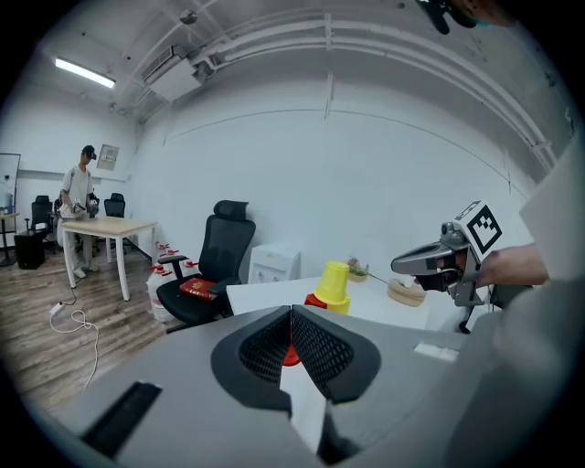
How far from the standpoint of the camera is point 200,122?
139.0 centimetres

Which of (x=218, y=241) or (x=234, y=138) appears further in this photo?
(x=234, y=138)

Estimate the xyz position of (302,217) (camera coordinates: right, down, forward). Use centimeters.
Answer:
(8.3, -15.4, 114.5)

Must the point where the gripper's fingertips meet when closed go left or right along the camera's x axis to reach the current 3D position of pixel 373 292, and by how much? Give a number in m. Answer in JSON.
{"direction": "right", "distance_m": 0.458}

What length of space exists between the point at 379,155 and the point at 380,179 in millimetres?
214

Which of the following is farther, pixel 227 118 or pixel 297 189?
pixel 227 118

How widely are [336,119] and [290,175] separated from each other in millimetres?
700

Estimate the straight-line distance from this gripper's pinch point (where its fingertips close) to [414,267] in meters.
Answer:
0.190

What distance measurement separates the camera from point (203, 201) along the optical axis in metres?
1.408

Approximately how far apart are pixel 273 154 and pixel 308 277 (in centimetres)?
115.7

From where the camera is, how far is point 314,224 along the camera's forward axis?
112.3cm

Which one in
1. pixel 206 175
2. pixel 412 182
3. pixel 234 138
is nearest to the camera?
pixel 412 182

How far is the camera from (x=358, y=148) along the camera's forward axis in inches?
38.84

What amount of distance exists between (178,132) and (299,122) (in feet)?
6.585

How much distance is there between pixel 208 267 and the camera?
1105 millimetres

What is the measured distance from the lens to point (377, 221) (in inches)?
39.32

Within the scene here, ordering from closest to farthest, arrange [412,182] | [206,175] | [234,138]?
[412,182]
[234,138]
[206,175]

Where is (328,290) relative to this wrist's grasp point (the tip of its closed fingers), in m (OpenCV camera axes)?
(0.069, 0.063, 0.166)

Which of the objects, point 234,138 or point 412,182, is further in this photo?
point 234,138

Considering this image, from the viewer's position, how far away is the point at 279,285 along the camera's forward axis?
2.101 ft

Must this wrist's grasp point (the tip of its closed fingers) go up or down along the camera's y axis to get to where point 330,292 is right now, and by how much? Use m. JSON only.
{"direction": "down", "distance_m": 0.066}

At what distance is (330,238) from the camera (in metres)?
1.100

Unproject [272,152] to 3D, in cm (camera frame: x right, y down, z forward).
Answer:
(-18.0, -78.0, 117.0)

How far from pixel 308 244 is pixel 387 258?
0.667m

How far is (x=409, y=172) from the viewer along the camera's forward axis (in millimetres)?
895

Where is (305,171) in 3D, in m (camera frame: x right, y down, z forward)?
(0.116, -0.547, 1.110)

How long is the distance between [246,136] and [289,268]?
4.520ft
